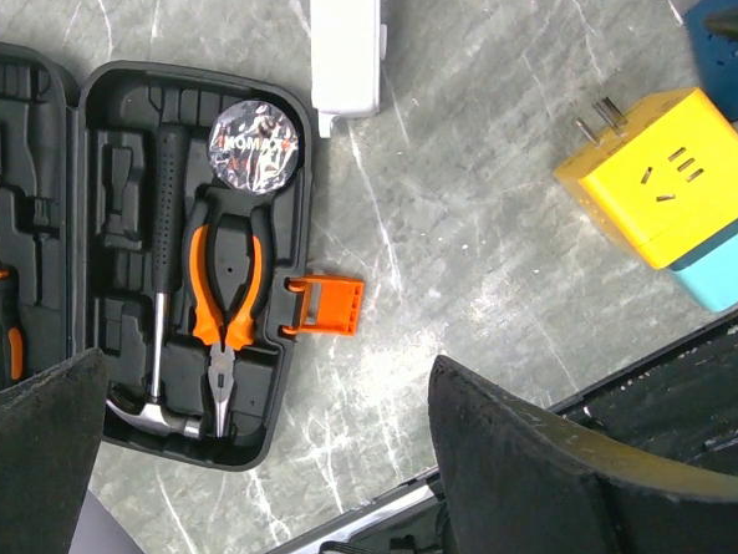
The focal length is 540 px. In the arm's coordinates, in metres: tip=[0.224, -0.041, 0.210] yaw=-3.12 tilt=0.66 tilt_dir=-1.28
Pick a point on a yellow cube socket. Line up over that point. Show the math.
Yellow cube socket: at (666, 177)
Going straight down, the gripper lands at: (348, 249)
Error right in the image: about 0.149 m
Error up in the image: about 0.049 m
Image right, in the arm's axes = (cos(yaw), sin(yaw)) = (cos(-3.12), sin(-3.12)) = (-1.000, -0.022)
Image up, in the arm's axes = (-sin(yaw), cos(yaw)) = (0.022, -1.000)
Move = error right * image right + error up * image up = 0.149 * (-1.000, -0.022) + 0.049 * (0.022, -1.000) = (-0.148, -0.052) m
New position = tip + move = (0.224, -0.041) + (-0.148, -0.052) = (0.076, -0.093) m
Distance to move = sqrt((-0.148)^2 + (-0.052)^2) = 0.157 m
Lined up to begin with (within 0.02 m)? 0.157 >= 0.02, so no
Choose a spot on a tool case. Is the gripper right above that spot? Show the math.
Tool case: at (76, 183)
Going straight down, the gripper lands at: (348, 249)
Error right in the image: about -0.166 m
Error up in the image: about 0.041 m
Image right, in the arm's axes = (cos(yaw), sin(yaw)) = (cos(-3.12), sin(-3.12)) = (-1.000, -0.022)
Image up, in the arm's axes = (-sin(yaw), cos(yaw)) = (0.022, -1.000)
Move = error right * image right + error up * image up = -0.166 * (-1.000, -0.022) + 0.041 * (0.022, -1.000) = (0.167, -0.037) m
New position = tip + move = (0.224, -0.041) + (0.167, -0.037) = (0.391, -0.078) m
Distance to move = sqrt(0.167^2 + (-0.037)^2) = 0.171 m
Lined up (within 0.02 m)? 0.171 >= 0.02, so no
